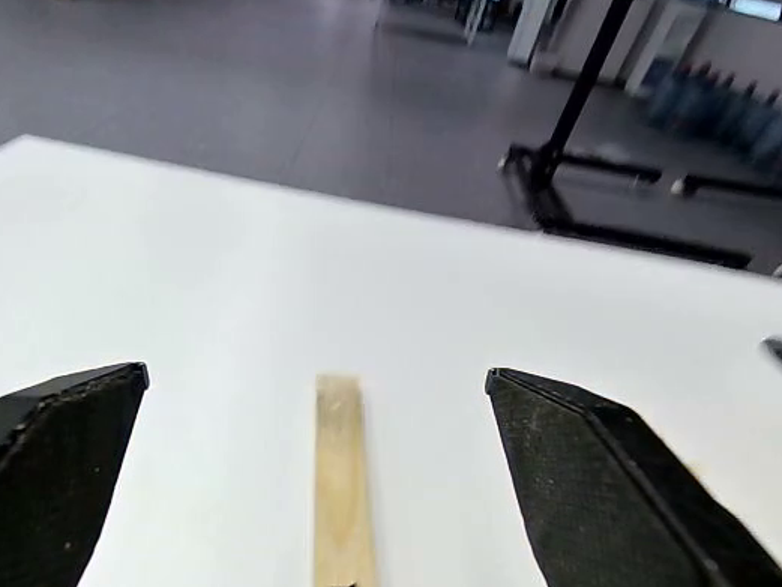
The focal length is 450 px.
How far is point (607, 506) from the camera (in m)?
0.061
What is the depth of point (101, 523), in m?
0.080
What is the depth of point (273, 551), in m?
0.197
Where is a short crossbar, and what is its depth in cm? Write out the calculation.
Position in the image: (342, 511)
Edge pixels: (313, 514), (370, 512)
Apparent span = √((370 − 313)² + (514 − 512)²) = 57 px
Real span ≈ 2.6 cm
Distance from the camera = focal length × real span ÷ apparent span = 450 × 2.6 ÷ 57 = 20.5 cm
